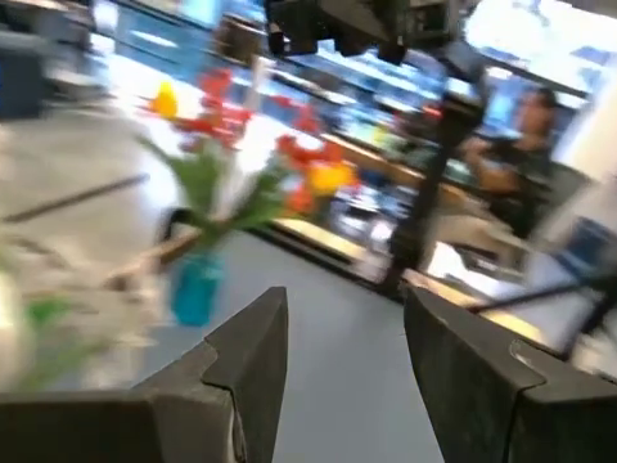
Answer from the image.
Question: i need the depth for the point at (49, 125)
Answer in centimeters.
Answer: 321.8 cm

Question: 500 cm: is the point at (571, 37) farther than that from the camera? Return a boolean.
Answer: false

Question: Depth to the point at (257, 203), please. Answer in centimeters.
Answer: 52.8 cm

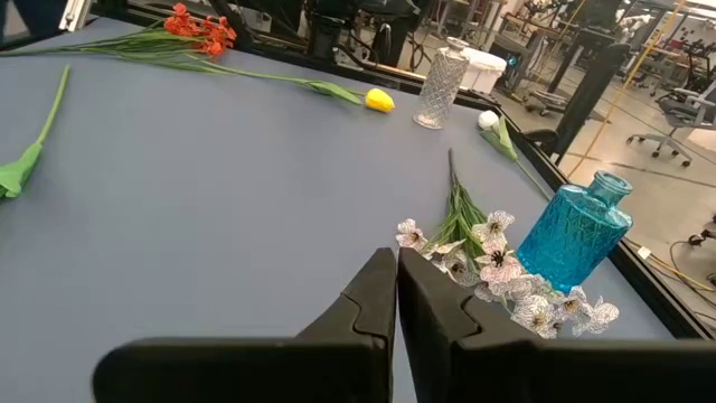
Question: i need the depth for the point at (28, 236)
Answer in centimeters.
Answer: 22.4 cm

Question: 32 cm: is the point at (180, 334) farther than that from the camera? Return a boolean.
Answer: false

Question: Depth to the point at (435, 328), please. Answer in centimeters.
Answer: 6.6 cm

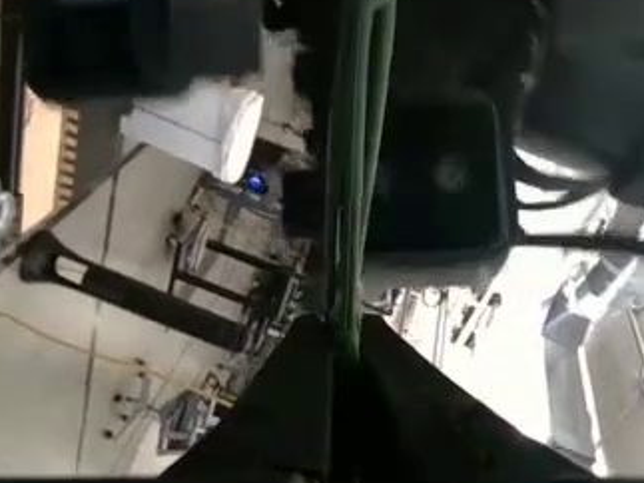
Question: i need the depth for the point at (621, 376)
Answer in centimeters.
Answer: 390.6 cm

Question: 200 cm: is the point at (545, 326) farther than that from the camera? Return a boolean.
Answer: true

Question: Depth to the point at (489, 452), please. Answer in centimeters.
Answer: 6.4 cm

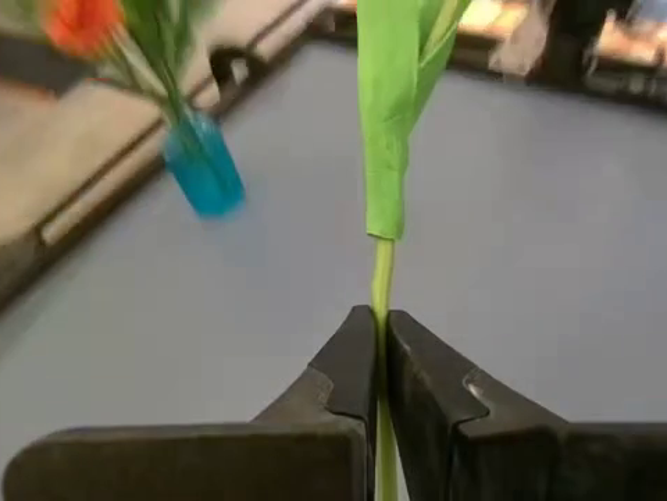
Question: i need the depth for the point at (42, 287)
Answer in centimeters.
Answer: 47.4 cm

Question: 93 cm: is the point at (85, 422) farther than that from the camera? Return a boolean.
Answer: false

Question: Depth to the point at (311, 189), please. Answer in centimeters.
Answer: 50.7 cm

